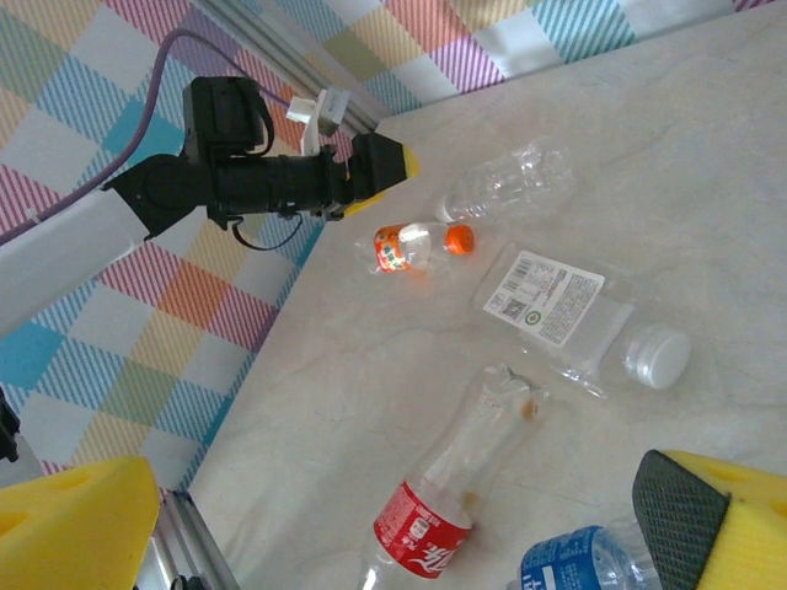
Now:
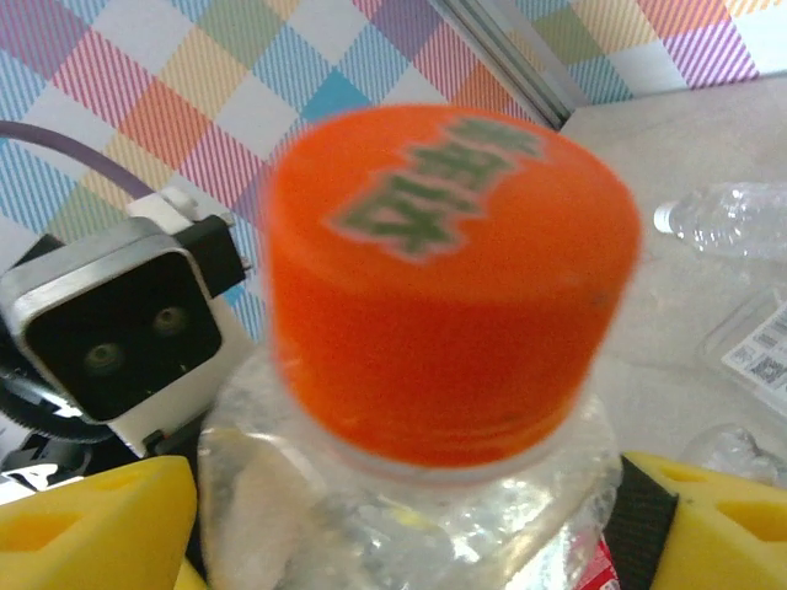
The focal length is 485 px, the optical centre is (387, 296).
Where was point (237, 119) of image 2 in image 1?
[27, 156]
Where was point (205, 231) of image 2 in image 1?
moved
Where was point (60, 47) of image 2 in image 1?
out of view
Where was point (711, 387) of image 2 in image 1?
[492, 337]
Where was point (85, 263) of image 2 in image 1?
out of view
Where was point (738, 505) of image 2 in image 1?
on the gripper
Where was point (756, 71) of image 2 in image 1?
[502, 75]
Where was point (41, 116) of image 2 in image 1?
out of view
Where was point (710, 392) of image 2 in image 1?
[491, 342]
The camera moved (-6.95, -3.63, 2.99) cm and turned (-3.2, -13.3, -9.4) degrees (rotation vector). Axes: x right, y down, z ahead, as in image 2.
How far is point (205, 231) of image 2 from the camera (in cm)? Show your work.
In image 1: it moved, so can't triangulate
Depth: about 13.0 cm
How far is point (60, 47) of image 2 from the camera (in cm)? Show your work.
In image 1: out of view, so can't triangulate
Depth: about 58.5 cm
